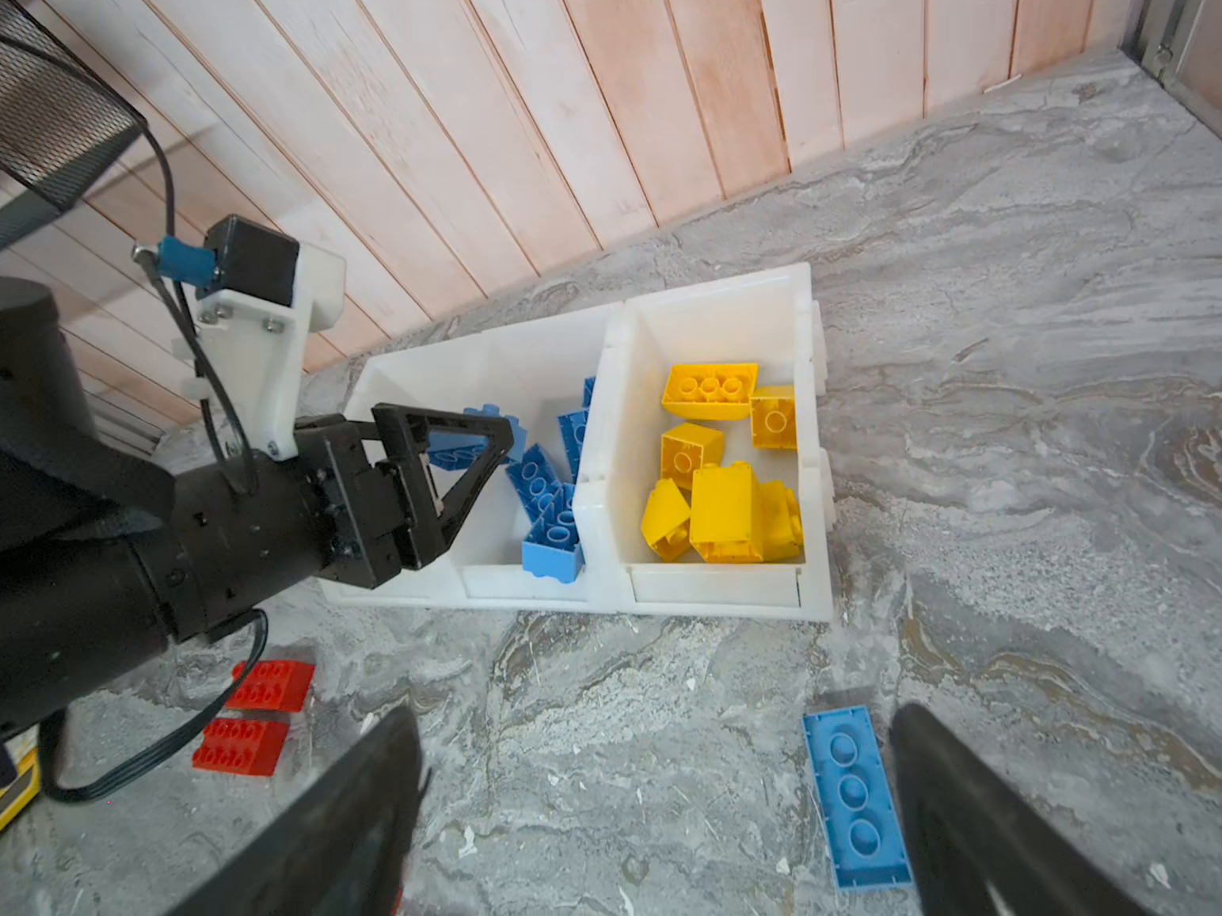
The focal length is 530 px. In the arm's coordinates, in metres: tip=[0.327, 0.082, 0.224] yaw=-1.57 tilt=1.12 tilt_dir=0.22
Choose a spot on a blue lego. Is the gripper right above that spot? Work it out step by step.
Blue lego: at (867, 848)
Where the gripper would land: (822, 790)
Offset right in the image ~ 0.016 m
Offset up in the image ~ -0.020 m
Image right, in the arm's axes = (cos(yaw), sin(yaw)) = (cos(-1.57), sin(-1.57)) = (0.001, -1.000)
Image up, in the arm's axes = (-sin(yaw), cos(yaw)) = (1.000, 0.001)
Move = offset right * image right + offset up * image up = 0.016 * (0.001, -1.000) + (-0.020) * (1.000, 0.001) = (-0.020, -0.016) m
Goal = tip + move = (0.327, 0.082) + (-0.020, -0.016) = (0.307, 0.066) m
Distance to move = sqrt((-0.020)**2 + (-0.016)**2) = 0.026 m
Lined up (within 0.02 m)? 0.026 >= 0.02, so no
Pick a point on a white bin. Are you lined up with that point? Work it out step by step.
White bin: at (751, 317)
Where the gripper would land: (822, 790)
Offset right in the image ~ 0.007 m (measured parallel to the ground, though from here the point appears left of the landing spot)
Offset up in the image ~ 0.235 m
Image right, in the arm's axes = (cos(yaw), sin(yaw)) = (cos(-1.57), sin(-1.57)) = (0.001, -1.000)
Image up, in the arm's axes = (-sin(yaw), cos(yaw)) = (1.000, 0.001)
Move = offset right * image right + offset up * image up = 0.007 * (0.001, -1.000) + 0.235 * (1.000, 0.001) = (0.235, -0.007) m
Goal = tip + move = (0.327, 0.082) + (0.235, -0.007) = (0.562, 0.075) m
Distance to move = sqrt(0.235**2 + (-0.007)**2) = 0.235 m
Lined up (within 0.02 m)? 0.235 >= 0.02, so no
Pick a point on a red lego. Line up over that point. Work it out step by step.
Red lego: at (275, 686)
Where the gripper would land: (822, 790)
Offset right in the image ~ -0.379 m
Offset up in the image ~ 0.068 m
Image right, in the arm's axes = (cos(yaw), sin(yaw)) = (cos(-1.57), sin(-1.57)) = (0.001, -1.000)
Image up, in the arm's axes = (-sin(yaw), cos(yaw)) = (1.000, 0.001)
Move = offset right * image right + offset up * image up = -0.379 * (0.001, -1.000) + 0.068 * (1.000, 0.001) = (0.068, 0.379) m
Goal = tip + move = (0.327, 0.082) + (0.068, 0.379) = (0.395, 0.461) m
Distance to move = sqrt(0.068**2 + 0.379**2) = 0.385 m
Already lined up (within 0.02 m)? 0.385 >= 0.02, so no
